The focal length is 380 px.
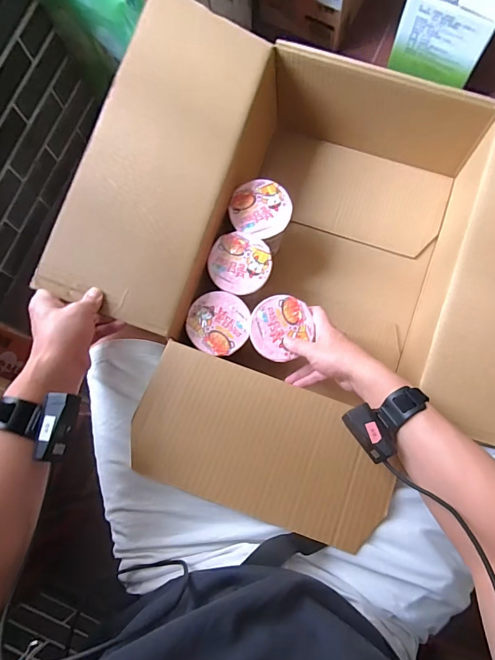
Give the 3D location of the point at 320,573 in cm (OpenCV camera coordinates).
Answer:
(9.2, 30.6, 42.1)

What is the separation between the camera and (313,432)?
479 millimetres

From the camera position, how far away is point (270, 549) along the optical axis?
419mm

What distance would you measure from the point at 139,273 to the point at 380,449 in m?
0.394

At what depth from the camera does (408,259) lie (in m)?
0.701

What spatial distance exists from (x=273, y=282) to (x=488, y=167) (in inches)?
14.42

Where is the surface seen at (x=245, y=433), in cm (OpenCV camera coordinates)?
(-0.1, 14.2, 48.3)

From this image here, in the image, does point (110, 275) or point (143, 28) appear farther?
point (143, 28)

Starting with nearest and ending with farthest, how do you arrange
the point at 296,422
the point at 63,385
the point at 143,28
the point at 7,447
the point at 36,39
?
the point at 7,447, the point at 63,385, the point at 296,422, the point at 143,28, the point at 36,39

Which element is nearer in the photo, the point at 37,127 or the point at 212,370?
the point at 212,370

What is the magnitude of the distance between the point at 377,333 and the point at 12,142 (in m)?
1.041

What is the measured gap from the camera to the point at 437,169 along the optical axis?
0.749m

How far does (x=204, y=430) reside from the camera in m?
0.487

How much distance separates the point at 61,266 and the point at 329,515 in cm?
47.4

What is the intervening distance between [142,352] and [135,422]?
0.359 ft

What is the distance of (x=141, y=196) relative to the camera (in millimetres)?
571

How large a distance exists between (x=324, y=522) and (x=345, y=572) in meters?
0.067

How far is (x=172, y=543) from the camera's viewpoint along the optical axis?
17.86 inches

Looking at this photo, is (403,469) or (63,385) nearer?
(403,469)

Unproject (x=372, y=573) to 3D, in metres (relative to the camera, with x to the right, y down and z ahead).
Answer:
(0.155, 0.304, 0.413)

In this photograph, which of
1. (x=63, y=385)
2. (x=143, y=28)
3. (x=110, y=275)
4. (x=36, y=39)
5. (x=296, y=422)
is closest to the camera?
(x=63, y=385)

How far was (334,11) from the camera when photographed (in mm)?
1285

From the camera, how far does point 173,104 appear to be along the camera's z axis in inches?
23.62
